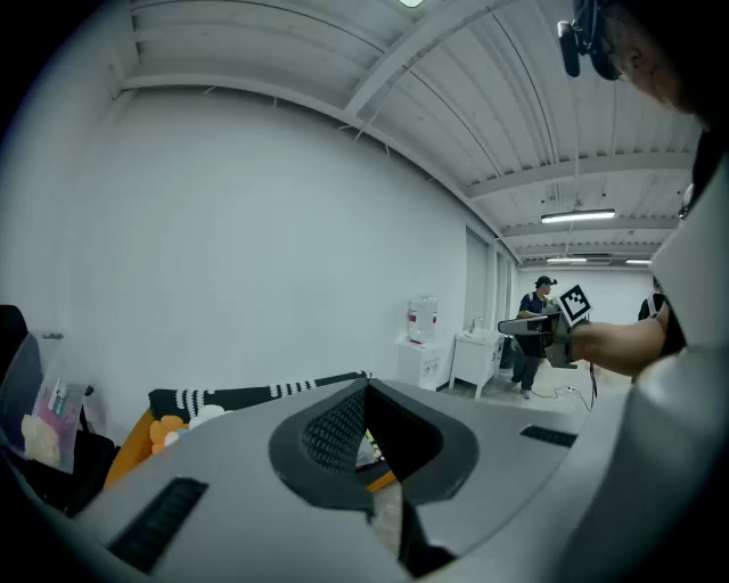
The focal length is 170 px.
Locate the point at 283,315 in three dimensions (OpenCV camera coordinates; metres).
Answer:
(-0.523, 0.143, 1.032)

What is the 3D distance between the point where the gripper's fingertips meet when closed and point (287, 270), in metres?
1.081

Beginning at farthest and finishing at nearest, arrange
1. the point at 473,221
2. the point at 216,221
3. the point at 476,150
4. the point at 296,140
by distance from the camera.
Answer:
the point at 473,221 → the point at 476,150 → the point at 296,140 → the point at 216,221

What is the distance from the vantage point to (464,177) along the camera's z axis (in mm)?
1915

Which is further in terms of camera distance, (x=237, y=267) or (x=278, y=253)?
(x=278, y=253)

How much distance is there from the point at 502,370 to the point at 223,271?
14.127ft

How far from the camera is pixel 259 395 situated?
0.888 m

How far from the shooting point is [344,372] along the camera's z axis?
1.287 meters

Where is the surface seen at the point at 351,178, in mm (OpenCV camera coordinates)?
(-113, -967, 1276)

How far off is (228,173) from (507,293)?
20.816 feet

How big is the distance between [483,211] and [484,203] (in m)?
0.289

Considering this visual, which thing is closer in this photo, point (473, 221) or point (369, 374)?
point (369, 374)

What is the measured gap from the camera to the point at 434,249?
6.246 ft

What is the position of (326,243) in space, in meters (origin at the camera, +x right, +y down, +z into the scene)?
(-0.276, -0.362, 1.184)

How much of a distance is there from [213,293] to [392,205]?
1.588 metres

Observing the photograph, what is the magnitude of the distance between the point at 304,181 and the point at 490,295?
417.1cm

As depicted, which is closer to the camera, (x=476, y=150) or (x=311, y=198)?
(x=311, y=198)

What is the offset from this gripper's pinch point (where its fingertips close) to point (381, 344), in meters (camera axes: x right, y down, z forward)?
(0.134, 0.399, 1.374)

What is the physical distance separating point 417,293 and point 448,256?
80.2 centimetres

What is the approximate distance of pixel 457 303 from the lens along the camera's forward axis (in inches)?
88.23

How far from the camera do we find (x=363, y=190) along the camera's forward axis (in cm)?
134.7

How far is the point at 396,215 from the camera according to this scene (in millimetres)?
1561

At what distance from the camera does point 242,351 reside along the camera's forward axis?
2.919ft

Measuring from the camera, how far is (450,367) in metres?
2.250

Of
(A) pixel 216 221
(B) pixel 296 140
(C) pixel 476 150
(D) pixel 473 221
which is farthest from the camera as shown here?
(D) pixel 473 221

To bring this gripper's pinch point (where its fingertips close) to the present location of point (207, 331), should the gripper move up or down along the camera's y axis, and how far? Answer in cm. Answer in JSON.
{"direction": "down", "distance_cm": 16.9}

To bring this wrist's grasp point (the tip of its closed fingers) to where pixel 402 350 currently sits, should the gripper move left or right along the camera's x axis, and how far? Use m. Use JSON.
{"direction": "right", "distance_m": 0.352}
